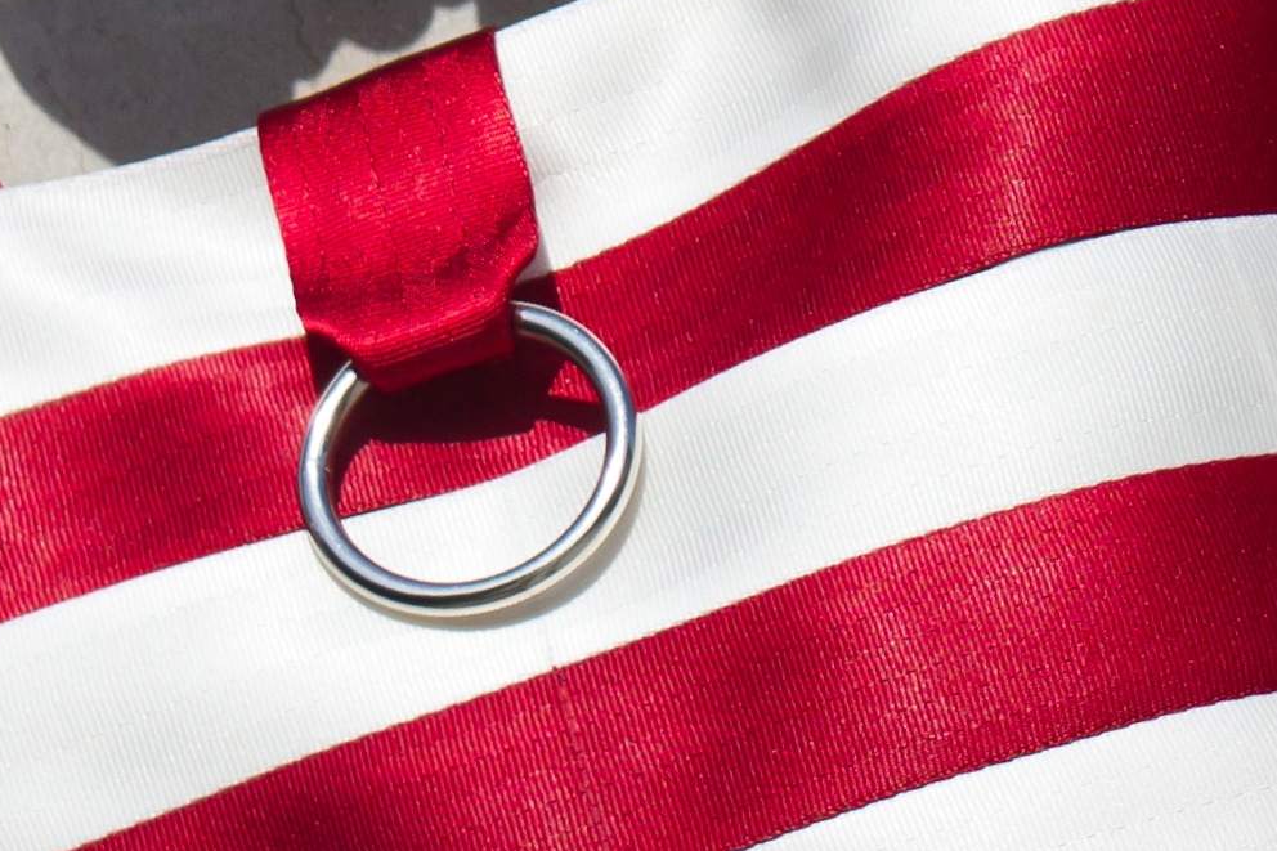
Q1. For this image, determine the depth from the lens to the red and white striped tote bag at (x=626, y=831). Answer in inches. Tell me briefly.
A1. Somewhere near 32 inches.

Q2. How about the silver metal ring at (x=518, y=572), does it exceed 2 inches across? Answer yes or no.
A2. yes

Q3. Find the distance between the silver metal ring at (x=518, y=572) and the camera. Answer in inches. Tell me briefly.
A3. 32 inches, roughly.

